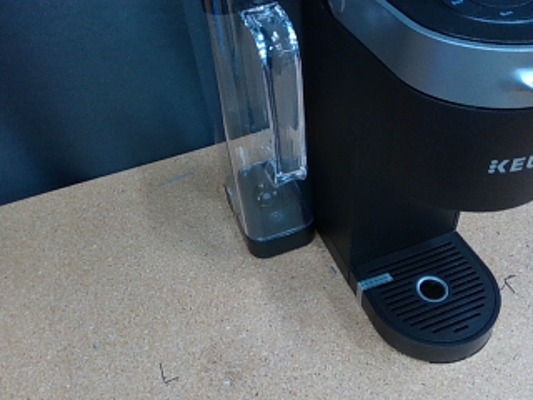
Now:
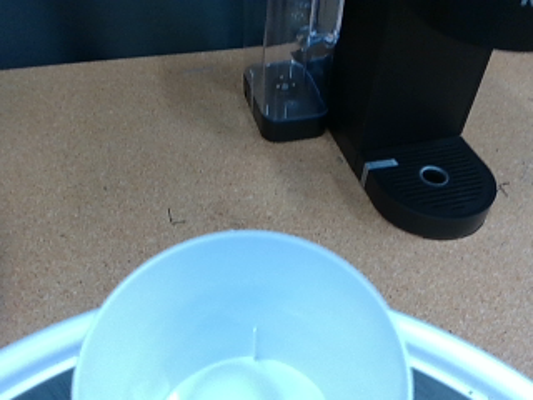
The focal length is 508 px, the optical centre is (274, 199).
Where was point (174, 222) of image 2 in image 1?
[167, 381]
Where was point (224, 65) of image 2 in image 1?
[205, 168]
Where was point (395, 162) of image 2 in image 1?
[389, 277]
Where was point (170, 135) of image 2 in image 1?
[156, 267]
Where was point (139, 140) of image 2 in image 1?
[125, 278]
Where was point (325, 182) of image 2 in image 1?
[320, 302]
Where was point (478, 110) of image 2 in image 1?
hidden
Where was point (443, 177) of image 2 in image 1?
[443, 289]
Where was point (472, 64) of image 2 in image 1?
hidden
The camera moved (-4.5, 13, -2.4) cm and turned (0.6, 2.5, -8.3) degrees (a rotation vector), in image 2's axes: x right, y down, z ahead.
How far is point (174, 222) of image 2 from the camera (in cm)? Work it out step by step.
Match in image 1: (167, 381)
Lens distortion: small
Corrected for the turn = (167, 381) rotated by (-0.6, -2.5, 8.3) degrees = (117, 370)
Parallax in y = 370 - 222 = 148 px
Pixels from centre = 370 - 199 = 171 px
Depth = (focal length · move down - pixels from centre · move ahead) / parallax = (508 · 13 - 171 · (-2.4)) / 148 = (6604 - (-410.4)) / 148 = 7014.4 / 148 = 47.4 cm
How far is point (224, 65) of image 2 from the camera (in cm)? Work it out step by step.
Match in image 1: (205, 168)
Lens distortion: small
Corrected for the turn = (205, 168) rotated by (-0.6, -2.5, 8.3) degrees = (187, 162)
Parallax in y = 162 - 65 = 97 px
Pixels from centre = 162 - 199 = -37 px
Depth = (focal length · move down - pixels from centre · move ahead) / parallax = (508 · 13 - (-37) · (-2.4)) / 97 = (6604 - 88.8) / 97 = 6515.2 / 97 = 67.2 cm
